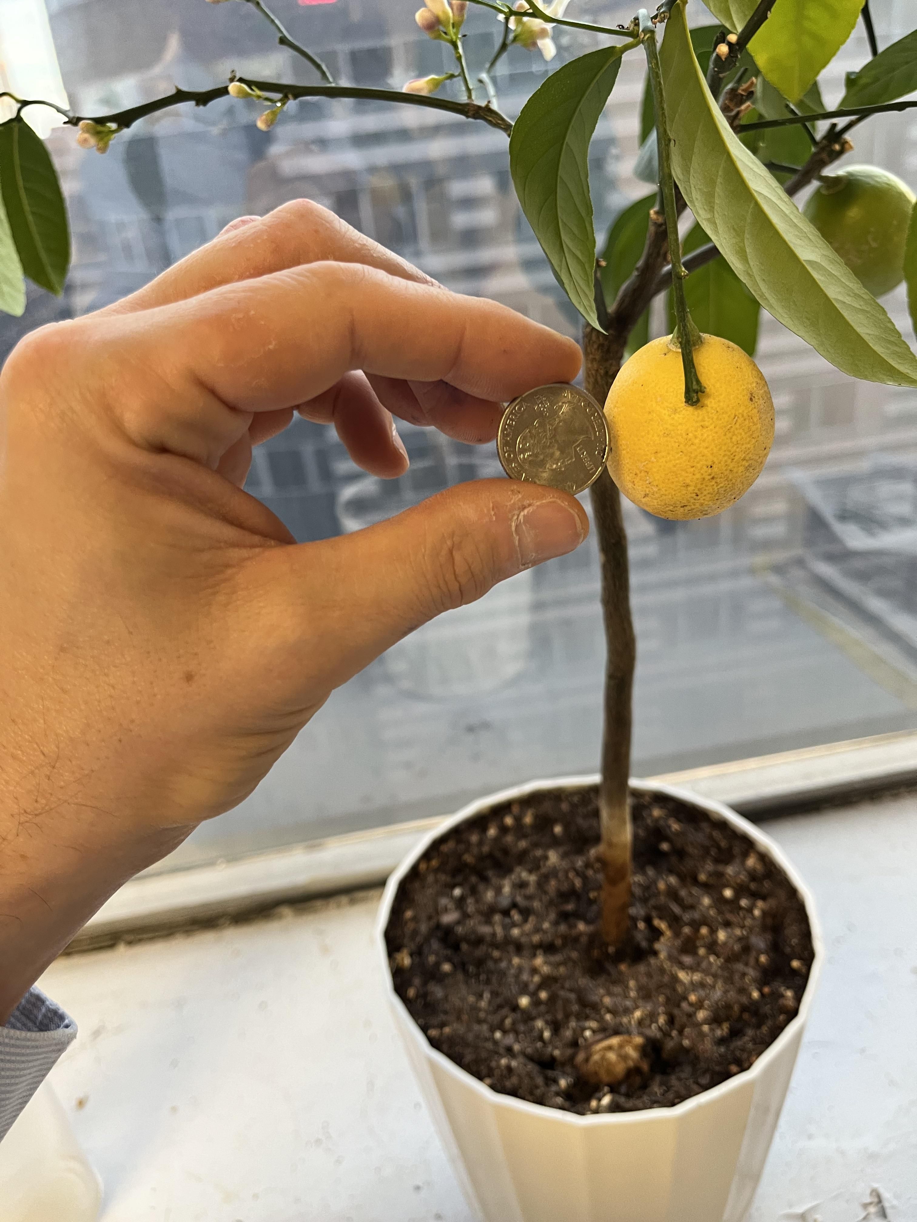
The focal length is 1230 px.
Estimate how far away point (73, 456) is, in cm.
26.8
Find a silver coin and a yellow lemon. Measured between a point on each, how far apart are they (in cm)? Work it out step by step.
Silver coin: at (554, 438), depth ≈ 27.9 cm
Yellow lemon: at (689, 435), depth ≈ 24.6 cm
Difference across the image ≈ 2.5 cm
Depth difference = 27.9 − 24.6 = 3.3 cm
Total distance = √(difference across the image² + depth difference²) = √(2.5² + 3.3²) = 4.1 cm
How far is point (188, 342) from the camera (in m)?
0.265
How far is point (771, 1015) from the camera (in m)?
0.356
